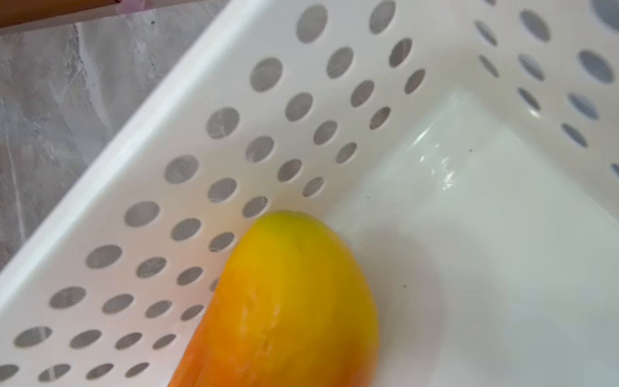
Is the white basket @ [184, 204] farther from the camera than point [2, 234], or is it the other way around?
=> point [2, 234]
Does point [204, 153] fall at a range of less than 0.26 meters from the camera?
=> yes
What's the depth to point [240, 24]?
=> approx. 0.09 meters
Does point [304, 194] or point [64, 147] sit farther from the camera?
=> point [64, 147]
